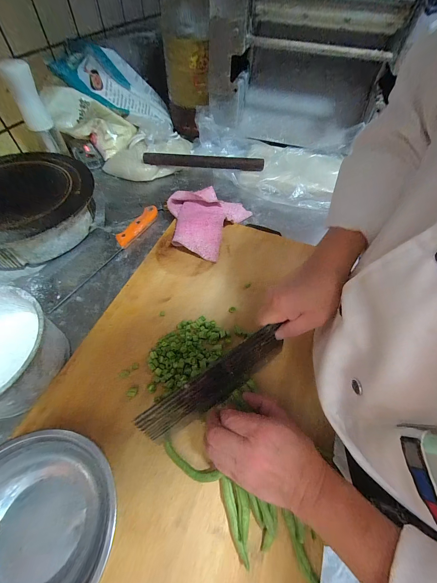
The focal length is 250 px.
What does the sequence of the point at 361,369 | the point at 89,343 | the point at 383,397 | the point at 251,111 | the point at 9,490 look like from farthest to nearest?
the point at 251,111 > the point at 89,343 > the point at 9,490 > the point at 361,369 > the point at 383,397

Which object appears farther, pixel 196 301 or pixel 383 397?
pixel 196 301

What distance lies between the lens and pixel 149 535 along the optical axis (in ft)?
0.822

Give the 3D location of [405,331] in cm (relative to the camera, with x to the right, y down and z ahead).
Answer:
(13.6, 2.9, 17.8)

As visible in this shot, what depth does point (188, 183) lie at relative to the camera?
625 millimetres

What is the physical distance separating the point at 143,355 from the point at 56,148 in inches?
21.14

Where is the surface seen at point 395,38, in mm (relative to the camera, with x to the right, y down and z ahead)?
(363, -520, 505)

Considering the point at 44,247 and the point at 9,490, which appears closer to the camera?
the point at 9,490

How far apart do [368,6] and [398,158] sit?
475 mm

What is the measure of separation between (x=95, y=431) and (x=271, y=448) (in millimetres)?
212

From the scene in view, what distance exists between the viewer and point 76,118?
1.907 ft

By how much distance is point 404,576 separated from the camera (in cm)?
17.8

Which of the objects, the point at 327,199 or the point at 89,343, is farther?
the point at 327,199

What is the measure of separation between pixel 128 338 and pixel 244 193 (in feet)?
1.452

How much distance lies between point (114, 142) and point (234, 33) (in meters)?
0.370

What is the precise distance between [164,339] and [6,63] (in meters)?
0.560

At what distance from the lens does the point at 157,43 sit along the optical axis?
26.52 inches

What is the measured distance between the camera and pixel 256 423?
0.246 metres

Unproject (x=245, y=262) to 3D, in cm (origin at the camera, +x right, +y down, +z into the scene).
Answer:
(5.1, -5.5, 46.6)

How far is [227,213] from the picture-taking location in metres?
0.542

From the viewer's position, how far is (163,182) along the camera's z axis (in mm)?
626

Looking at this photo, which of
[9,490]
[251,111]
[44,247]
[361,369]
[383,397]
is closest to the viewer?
[383,397]

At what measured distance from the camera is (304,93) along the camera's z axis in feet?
2.201
